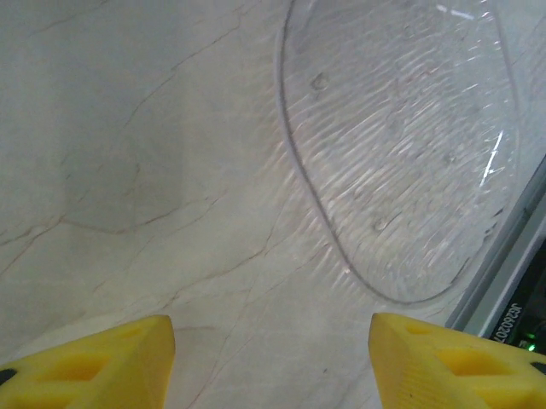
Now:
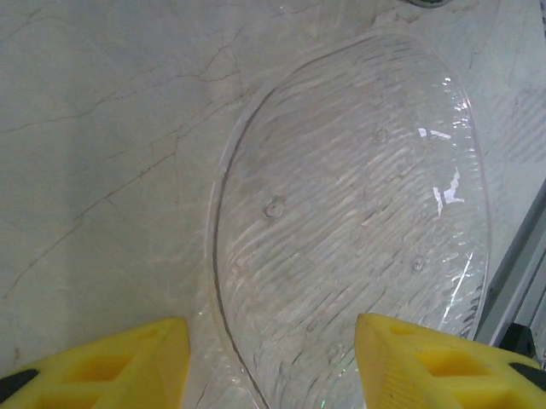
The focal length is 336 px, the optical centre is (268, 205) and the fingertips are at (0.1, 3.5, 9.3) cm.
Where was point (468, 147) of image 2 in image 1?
[494, 53]
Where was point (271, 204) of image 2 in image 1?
[317, 79]
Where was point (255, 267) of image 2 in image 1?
[307, 133]
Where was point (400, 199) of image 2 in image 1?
[430, 94]
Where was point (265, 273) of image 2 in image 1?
[316, 141]
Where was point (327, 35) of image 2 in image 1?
out of view
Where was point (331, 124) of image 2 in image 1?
[364, 18]
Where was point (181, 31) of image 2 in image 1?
out of view
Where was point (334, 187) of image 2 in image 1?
[370, 74]
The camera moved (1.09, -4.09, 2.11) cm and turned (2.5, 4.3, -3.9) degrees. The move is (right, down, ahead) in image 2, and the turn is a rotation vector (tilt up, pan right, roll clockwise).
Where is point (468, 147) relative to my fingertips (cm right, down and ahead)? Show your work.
Same point in image 1: (494, 53)
Lens distortion: small
With the camera's turn undone = (494, 53) rotated by (-2.5, -4.3, 3.9) degrees = (464, 91)
Disparity in y = 91 - 147 = -56 px
Pixels from centre = 91 - 205 = -114 px
Depth = (focal length * move down - pixels from centre * move ahead) / disparity = (336 * (-4.09) - (-114) * 2.11) / (-56) = (-1374.24 - (-240.54)) / (-56) = -1133.7 / (-56) = 20.2 cm
Right of the camera ~ 12.2 cm
Down from the camera ~ -3.5 cm
From the fingertips = (right, down, depth) - fingertips = (12.2, -3.5, 20.2) - (0.1, 3.5, 9.3) = (12.1, -7.0, 10.9) cm
Would closing now pinch that exact spot? no
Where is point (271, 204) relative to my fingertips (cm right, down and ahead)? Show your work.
Same point in image 1: (317, 79)
Lens distortion: small
With the camera's turn undone = (317, 79) rotated by (-2.5, -4.3, 3.9) degrees = (299, 99)
Disparity in y = 99 - 204 = -105 px
Pixels from centre = 99 - 205 = -106 px
Depth = (focal length * move down - pixels from centre * move ahead) / disparity = (336 * (-4.09) - (-106) * 2.11) / (-105) = (-1374.24 - (-223.66)) / (-105) = -1150.58 / (-105) = 11.0 cm
Right of the camera = (x - centre x) * depth / focal length = (271 - 268) * 11.0 / 336 = 0.1 cm
Down from the camera = (y - centre y) * depth / focal length = (204 - 205) * 11.0 / 336 = 0.0 cm
From the fingertips = (right, down, depth) - fingertips = (0.1, 0.0, 11.0) - (0.1, 3.5, 9.3) = (0.0, -3.5, 1.7) cm
Would closing now pinch that exact spot? no
